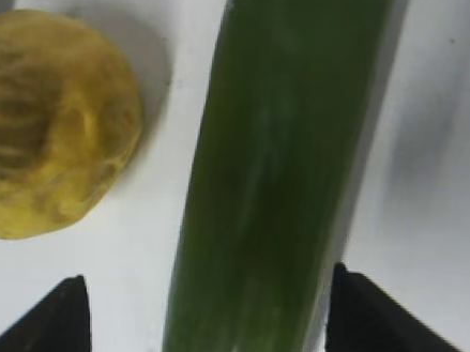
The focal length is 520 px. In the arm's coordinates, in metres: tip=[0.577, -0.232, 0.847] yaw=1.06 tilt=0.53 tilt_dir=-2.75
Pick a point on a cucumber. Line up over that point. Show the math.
Cucumber: pixel (282, 207)
Going straight down, the gripper lands at: (233, 289)
Offset right in the picture ≈ 0.011 m
Offset up in the picture ≈ 0.022 m
Picture right, in the arm's axes = (cos(yaw), sin(yaw)) = (cos(1.06), sin(1.06)) = (0.489, 0.872)
Picture up, in the arm's axes = (-sin(yaw), cos(yaw)) = (-0.872, 0.489)
Move = offset right × picture right + offset up × picture up = 0.011 × (0.489, 0.872) + 0.022 × (-0.872, 0.489) = (-0.014, 0.020) m
Target = tip + move = (0.577, -0.232) + (-0.014, 0.020) = (0.563, -0.212) m
Length of the move = √((-0.014)² + 0.020²) = 0.024 m
Lined up before the move (within 0.02 m)? 0.024 ≥ 0.02, so no
